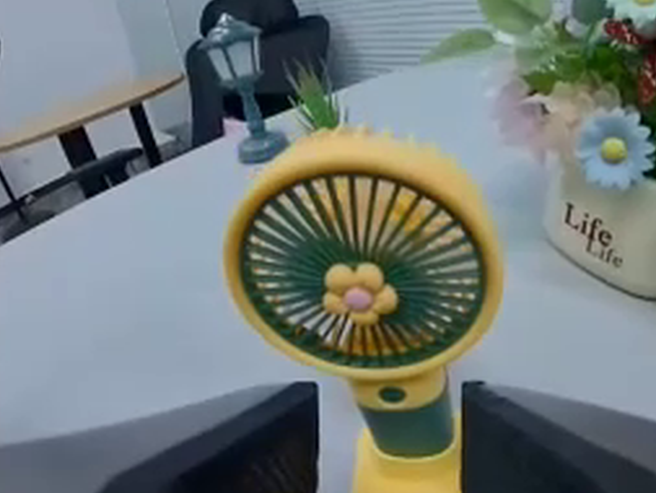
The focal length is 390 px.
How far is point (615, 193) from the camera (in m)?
0.21
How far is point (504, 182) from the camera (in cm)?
36.7
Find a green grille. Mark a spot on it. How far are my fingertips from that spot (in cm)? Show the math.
Where the fingertips would meet: at (361, 378), depth ≈ 10.7 cm
Green grille: at (330, 221), depth ≈ 10.2 cm
Ahead = object depth - fingertip depth = 10.2 - 10.7 = -0.5 cm
Right of the fingertips ≈ -0.7 cm
Down from the fingertips ≈ -4.6 cm
Straight-line distance = √(ahead² + right² + down²) = √((-0.5)² + (-0.7)² + (-4.6)²) = 4.7 cm
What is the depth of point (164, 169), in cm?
54.8
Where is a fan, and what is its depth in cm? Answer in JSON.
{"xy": [364, 263], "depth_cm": 10.4}
